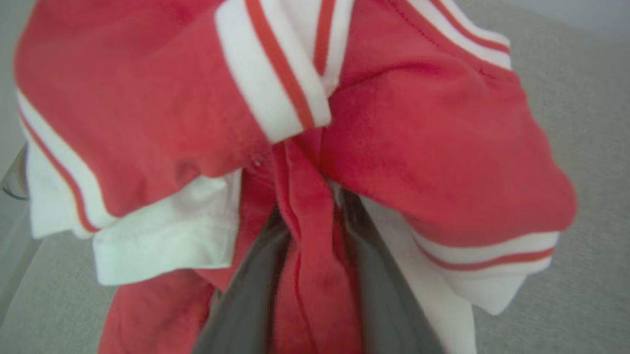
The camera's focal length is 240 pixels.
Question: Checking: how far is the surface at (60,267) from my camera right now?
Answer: 13.9 cm.

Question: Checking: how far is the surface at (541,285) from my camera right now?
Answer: 11.8 cm.

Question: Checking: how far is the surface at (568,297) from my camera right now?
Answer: 11.6 cm.

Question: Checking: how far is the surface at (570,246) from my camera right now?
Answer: 12.3 cm.

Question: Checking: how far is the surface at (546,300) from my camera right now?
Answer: 11.6 cm.

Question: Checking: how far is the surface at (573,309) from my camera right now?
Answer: 11.4 cm.

